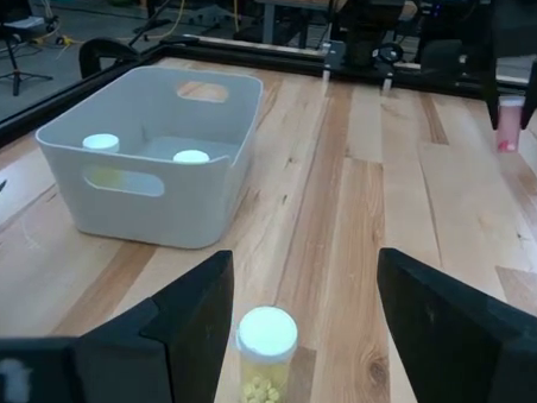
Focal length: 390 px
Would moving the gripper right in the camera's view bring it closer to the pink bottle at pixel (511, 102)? Yes
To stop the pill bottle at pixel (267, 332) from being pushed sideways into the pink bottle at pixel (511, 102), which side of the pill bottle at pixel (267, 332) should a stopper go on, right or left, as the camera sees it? Right
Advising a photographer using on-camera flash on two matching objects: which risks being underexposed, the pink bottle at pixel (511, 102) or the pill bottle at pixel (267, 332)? The pink bottle
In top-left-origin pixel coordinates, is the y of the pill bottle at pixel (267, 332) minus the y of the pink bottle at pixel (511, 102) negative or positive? Positive
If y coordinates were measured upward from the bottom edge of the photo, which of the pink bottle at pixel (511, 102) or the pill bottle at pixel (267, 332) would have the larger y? The pink bottle
